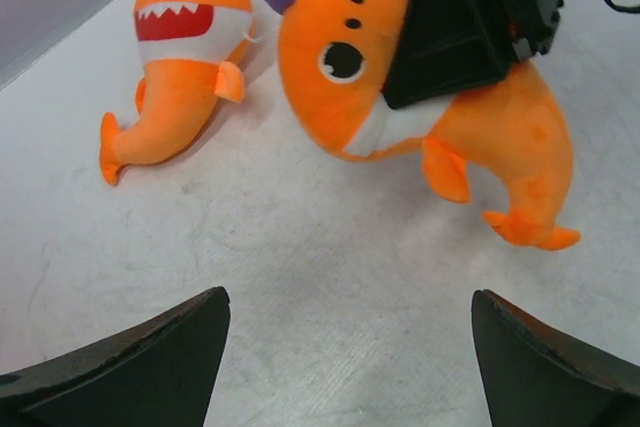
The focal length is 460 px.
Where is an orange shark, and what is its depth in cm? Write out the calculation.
Location: (193, 15)
Edges: (144, 67), (243, 94)
Size in pixels = √((243 - 144)² + (94 - 67)²) = 103 px
True size ≈ 9.2 cm
Depth = focal length · true size / size in pixels = 460 · 9.2 / 103 = 41.1 cm
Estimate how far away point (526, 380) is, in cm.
10.0
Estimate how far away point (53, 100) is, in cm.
48.0
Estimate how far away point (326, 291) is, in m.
0.387
